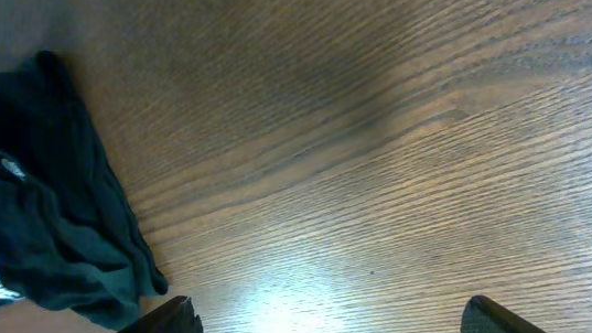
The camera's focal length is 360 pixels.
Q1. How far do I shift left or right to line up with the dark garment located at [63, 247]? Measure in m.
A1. 0.196 m left

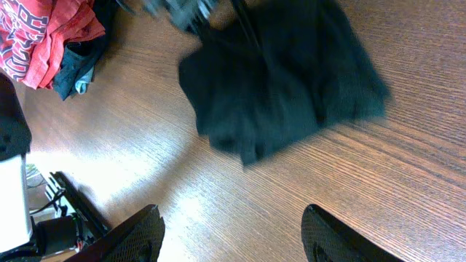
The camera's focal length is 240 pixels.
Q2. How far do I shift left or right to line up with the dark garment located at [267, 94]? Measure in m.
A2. 0.039 m right

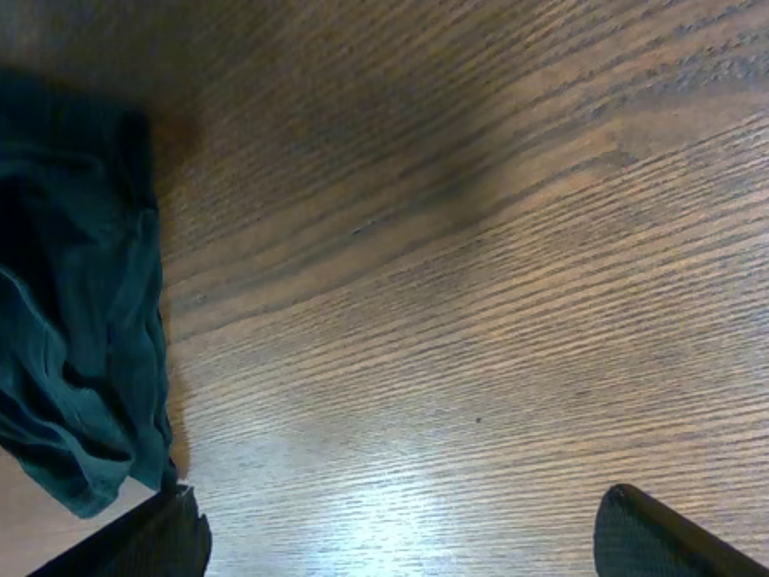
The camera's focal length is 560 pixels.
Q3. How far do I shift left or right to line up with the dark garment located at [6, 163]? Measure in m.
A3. 0.121 m left

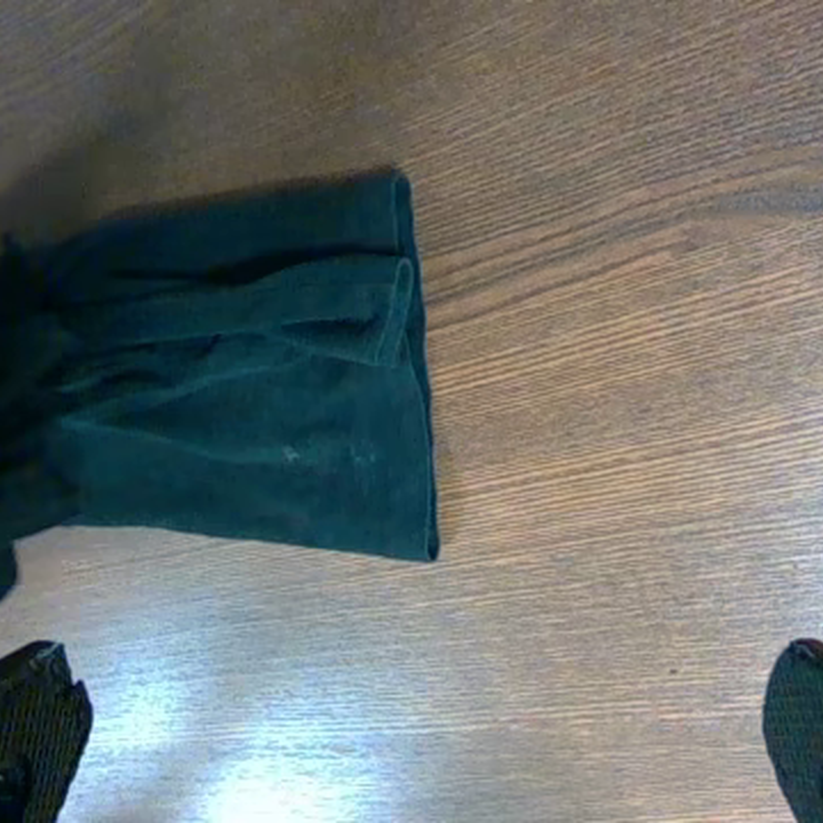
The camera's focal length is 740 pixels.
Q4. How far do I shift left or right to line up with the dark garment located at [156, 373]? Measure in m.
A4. 0.128 m left

